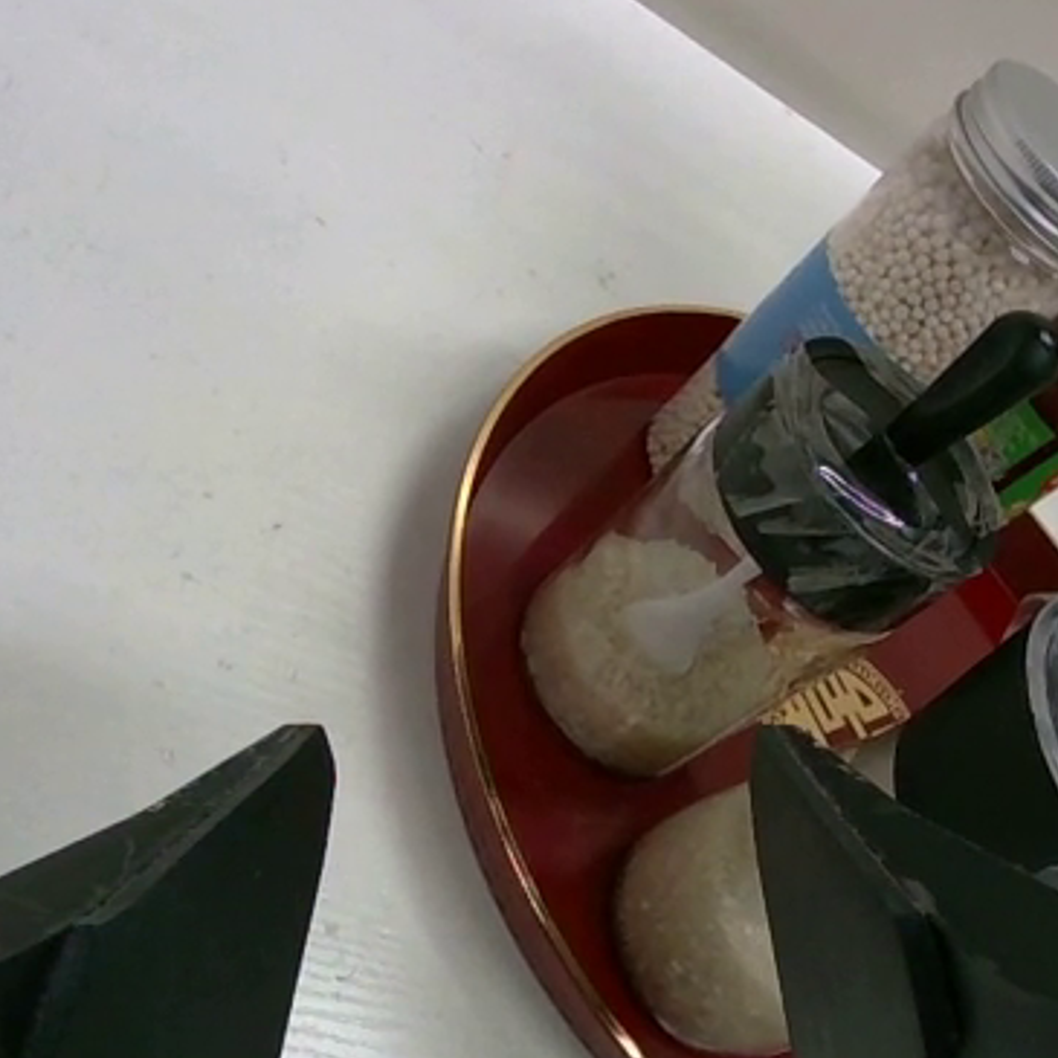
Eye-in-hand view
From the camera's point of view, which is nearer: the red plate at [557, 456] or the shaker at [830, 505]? the shaker
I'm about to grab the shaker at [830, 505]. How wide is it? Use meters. 0.058 m
